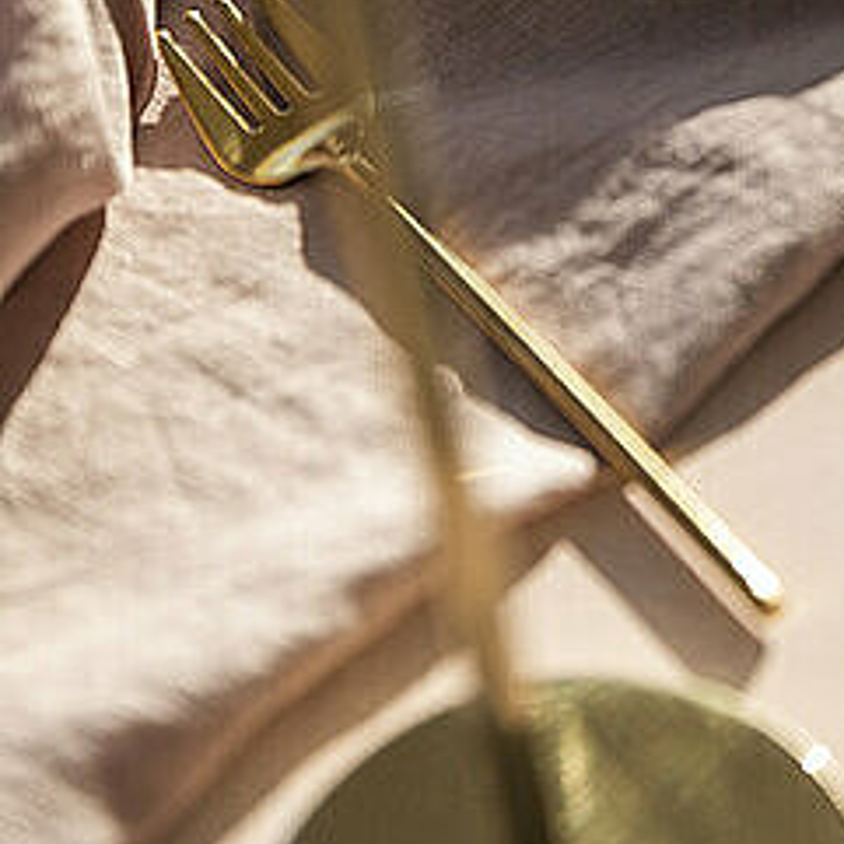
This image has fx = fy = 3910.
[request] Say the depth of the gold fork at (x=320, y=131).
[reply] It's roughly 67.5 centimeters from the lens.
